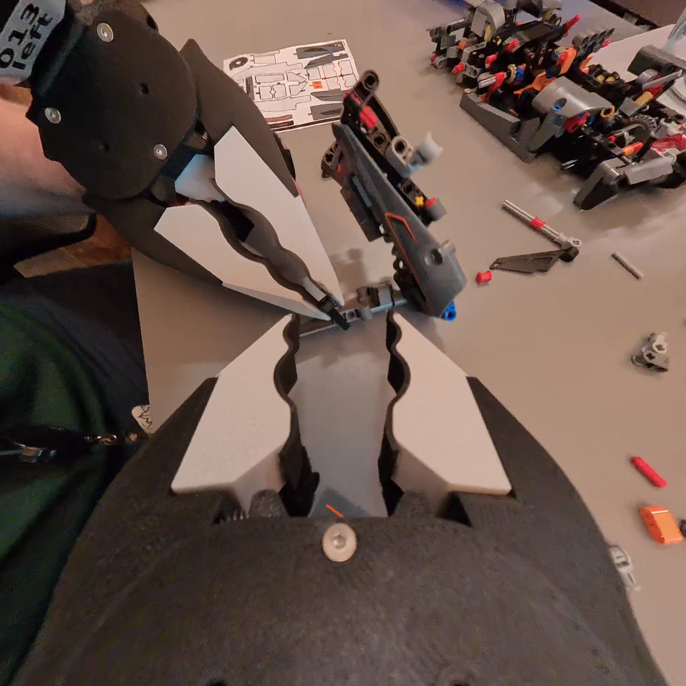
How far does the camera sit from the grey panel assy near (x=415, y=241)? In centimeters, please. 14.0cm
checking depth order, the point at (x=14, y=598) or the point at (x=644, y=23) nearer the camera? The point at (x=14, y=598)
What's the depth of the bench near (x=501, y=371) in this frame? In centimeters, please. 17.7cm
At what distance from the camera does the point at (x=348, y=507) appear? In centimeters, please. 15.0cm
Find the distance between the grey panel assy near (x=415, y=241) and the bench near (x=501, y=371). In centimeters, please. 9.8cm
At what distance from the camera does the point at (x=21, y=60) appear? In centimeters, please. 10.6cm
